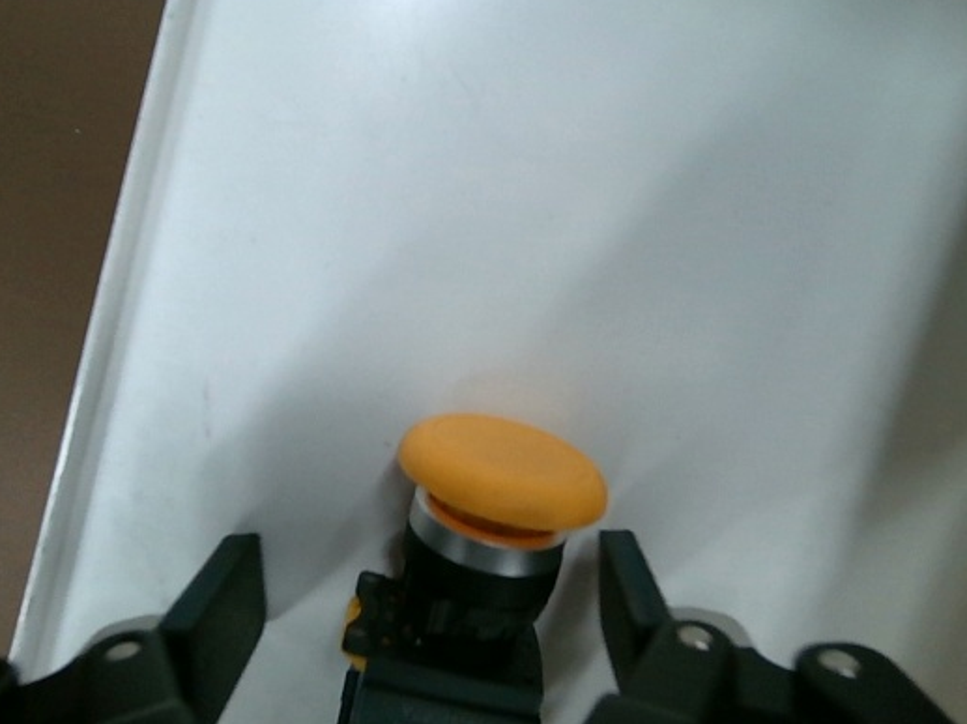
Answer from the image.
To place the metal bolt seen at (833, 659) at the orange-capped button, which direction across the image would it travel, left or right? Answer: left
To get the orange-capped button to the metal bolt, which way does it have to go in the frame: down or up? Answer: down
